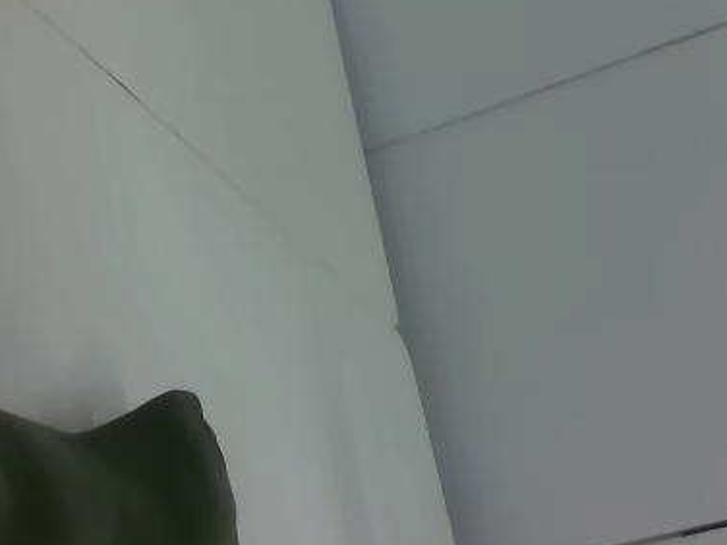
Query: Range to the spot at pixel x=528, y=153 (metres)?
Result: 1.002 metres
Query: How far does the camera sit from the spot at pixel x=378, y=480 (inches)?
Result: 30.1 inches
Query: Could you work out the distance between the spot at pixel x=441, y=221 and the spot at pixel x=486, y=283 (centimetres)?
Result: 6.8 centimetres
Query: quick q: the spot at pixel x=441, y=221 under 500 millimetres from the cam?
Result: no
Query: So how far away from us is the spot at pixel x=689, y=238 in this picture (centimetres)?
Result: 94.1 centimetres
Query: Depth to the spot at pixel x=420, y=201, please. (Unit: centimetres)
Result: 102.3 centimetres
